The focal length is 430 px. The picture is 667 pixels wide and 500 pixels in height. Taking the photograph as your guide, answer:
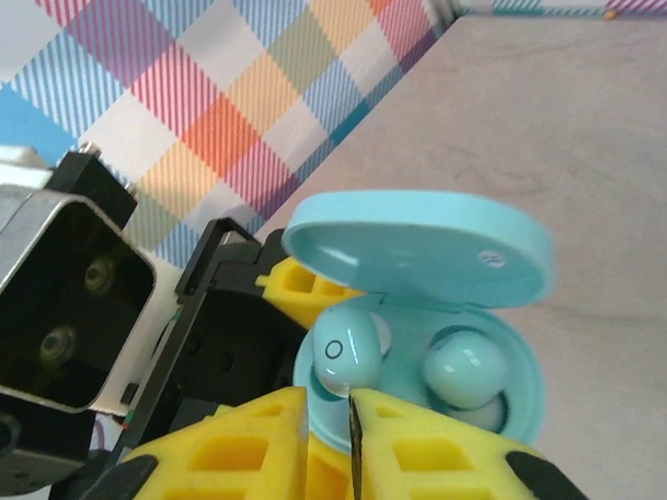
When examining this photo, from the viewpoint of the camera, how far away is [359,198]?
8.6cm

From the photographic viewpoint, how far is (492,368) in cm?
8.9

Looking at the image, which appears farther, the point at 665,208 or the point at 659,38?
the point at 659,38

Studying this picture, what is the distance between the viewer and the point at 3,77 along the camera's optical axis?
455 millimetres

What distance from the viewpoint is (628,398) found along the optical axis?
305 millimetres

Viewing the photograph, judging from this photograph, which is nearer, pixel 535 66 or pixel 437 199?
pixel 437 199

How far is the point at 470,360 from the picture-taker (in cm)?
9.0

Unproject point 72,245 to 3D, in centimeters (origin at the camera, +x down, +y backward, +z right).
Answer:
(-0.1, -9.2, -5.7)

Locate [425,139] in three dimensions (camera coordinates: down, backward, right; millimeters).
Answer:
(-145, -566, 120)

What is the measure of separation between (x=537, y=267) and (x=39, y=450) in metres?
0.228

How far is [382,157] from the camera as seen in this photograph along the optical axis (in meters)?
0.591

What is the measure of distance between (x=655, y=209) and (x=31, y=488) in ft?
1.561

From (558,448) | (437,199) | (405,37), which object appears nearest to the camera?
(437,199)

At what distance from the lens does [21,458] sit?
0.628 ft

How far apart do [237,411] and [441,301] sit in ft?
0.183

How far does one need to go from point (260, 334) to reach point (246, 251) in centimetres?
3.4

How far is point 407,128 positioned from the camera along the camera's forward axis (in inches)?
23.59

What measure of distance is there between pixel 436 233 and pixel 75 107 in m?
0.562

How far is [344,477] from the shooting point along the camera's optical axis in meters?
0.102

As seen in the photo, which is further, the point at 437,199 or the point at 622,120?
the point at 622,120

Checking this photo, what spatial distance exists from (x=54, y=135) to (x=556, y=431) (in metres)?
0.596

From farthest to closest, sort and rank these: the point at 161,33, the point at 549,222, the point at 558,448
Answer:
the point at 161,33
the point at 549,222
the point at 558,448

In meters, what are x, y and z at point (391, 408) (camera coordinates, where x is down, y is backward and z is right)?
(0.029, -0.079, 0.011)
